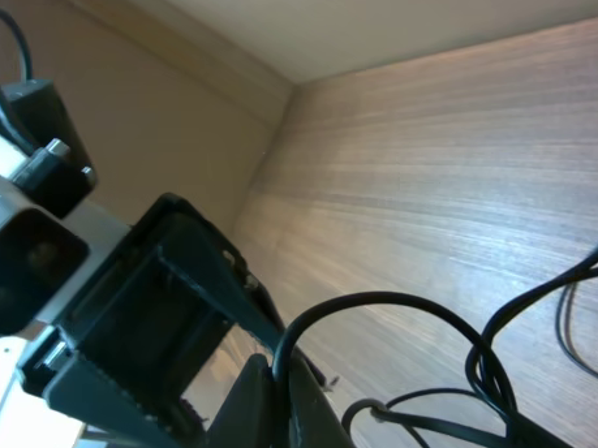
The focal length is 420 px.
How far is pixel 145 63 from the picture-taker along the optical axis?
0.87 m

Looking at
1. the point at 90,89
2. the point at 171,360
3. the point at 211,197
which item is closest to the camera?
the point at 171,360

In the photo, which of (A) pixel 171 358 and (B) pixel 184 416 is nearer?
(B) pixel 184 416

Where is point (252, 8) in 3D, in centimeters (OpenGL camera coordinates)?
(-8.4, 38.5, -74.4)

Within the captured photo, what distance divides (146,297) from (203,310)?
0.101 ft

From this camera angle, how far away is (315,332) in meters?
0.62

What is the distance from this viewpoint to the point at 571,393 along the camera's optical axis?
335 mm

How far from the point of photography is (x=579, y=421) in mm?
324

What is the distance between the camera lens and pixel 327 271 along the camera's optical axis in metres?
0.65

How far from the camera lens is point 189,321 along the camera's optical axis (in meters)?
0.19

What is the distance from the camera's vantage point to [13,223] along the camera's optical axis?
123mm

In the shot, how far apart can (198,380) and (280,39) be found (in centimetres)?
70.8

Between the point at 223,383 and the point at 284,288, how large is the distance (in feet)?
0.74

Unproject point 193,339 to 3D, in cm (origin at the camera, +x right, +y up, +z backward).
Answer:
(-4.9, -5.3, -19.4)

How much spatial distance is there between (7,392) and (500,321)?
102.71 inches

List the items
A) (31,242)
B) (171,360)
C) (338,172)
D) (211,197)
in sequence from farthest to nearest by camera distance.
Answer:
(211,197) → (338,172) → (171,360) → (31,242)

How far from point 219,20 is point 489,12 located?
544 millimetres

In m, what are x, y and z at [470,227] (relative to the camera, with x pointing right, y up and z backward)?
(0.186, -0.003, -0.467)

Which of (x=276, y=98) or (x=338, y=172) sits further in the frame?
(x=276, y=98)

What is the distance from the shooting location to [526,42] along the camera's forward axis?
0.50 metres

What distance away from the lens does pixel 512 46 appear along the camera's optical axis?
0.51 metres

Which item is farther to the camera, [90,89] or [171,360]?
[90,89]

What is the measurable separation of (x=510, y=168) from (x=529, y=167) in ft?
0.07
